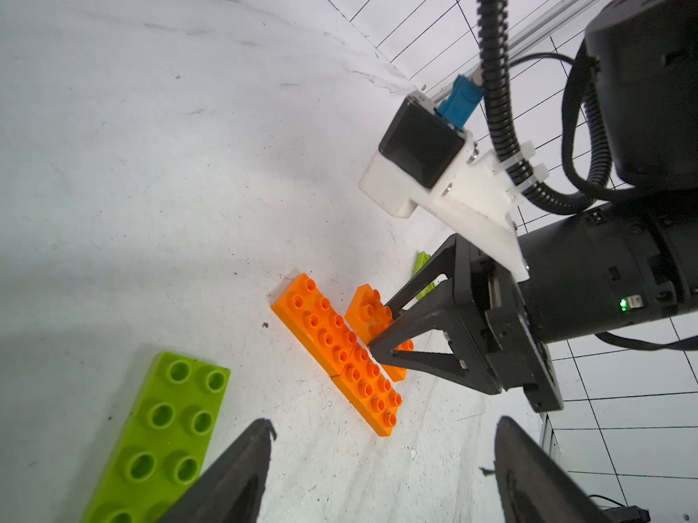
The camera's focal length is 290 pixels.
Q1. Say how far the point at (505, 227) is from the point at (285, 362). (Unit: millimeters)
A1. They're about 143 millimetres apart.

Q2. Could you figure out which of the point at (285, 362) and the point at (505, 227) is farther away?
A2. I think the point at (285, 362).

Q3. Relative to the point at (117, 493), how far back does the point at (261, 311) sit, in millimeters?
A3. Depth difference is 74 millimetres.

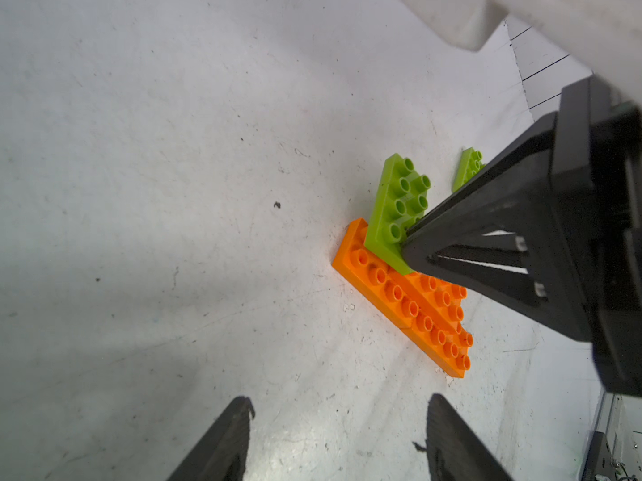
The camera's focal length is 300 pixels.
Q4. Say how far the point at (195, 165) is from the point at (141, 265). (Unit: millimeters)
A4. They're about 44 millimetres apart.

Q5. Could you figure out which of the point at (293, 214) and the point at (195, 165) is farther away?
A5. I think the point at (293, 214).

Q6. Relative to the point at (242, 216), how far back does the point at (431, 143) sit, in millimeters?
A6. Depth difference is 129 millimetres.

